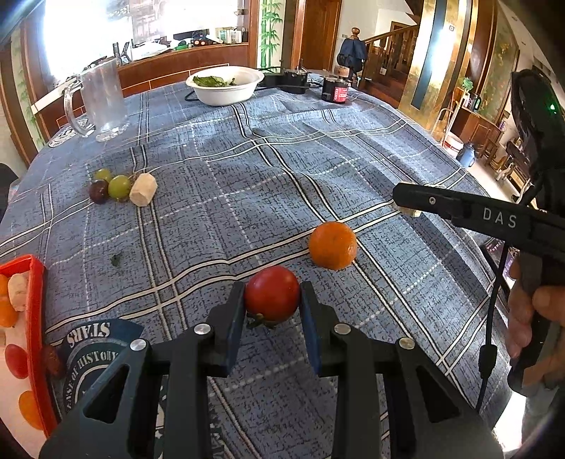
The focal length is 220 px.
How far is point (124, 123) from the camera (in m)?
0.30
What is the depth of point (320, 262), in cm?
15.3
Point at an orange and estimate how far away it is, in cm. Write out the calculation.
Location: (332, 244)
Edge pixels: (309, 239), (356, 251)
Apparent span = sqrt((356 - 309)^2 + (251 - 239)^2) = 49 px
Real span: about 3.5 cm
Depth = focal length * real span / apparent span = 220 * 3.5 / 49 = 15.7 cm
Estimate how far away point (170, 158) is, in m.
0.24
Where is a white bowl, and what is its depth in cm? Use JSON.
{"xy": [246, 77], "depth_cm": 36.7}
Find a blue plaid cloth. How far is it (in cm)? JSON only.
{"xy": [248, 177], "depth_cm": 21.6}
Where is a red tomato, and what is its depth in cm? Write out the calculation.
Location: (271, 293)
Edge pixels: (248, 281), (298, 305)
Apparent span = sqrt((298 - 248)^2 + (305 - 281)^2) = 55 px
Real span: about 2.8 cm
Depth = focal length * real span / apparent span = 220 * 2.8 / 55 = 11.2 cm
